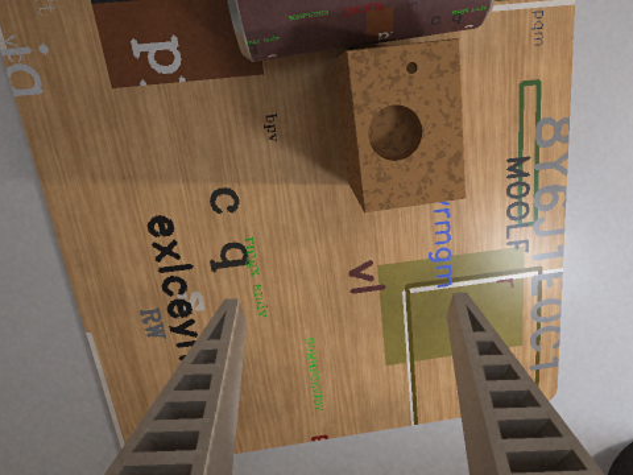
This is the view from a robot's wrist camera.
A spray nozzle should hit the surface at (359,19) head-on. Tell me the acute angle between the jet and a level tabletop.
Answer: approx. 53°
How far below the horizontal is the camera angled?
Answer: approx. 73°
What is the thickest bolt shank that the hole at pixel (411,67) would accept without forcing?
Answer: approx. 5 mm
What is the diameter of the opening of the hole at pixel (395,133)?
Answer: approx. 26 mm
